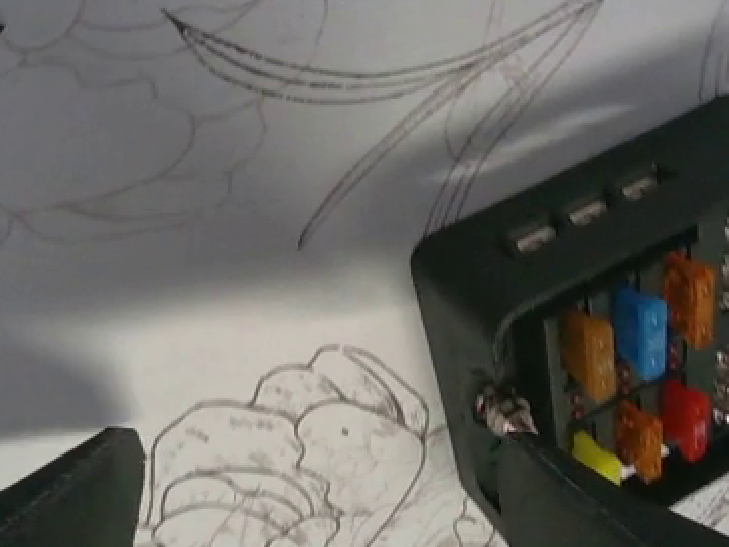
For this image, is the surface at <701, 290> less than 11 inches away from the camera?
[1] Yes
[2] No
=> [1]
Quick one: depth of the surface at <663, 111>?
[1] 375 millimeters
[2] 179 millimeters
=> [2]
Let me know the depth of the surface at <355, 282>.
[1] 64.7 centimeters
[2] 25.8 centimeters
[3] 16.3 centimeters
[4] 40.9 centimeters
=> [3]
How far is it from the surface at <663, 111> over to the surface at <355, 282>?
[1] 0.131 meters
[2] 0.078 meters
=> [2]
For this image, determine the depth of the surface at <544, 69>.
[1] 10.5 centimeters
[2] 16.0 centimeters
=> [2]
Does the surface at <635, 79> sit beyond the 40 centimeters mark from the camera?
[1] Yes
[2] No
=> [2]
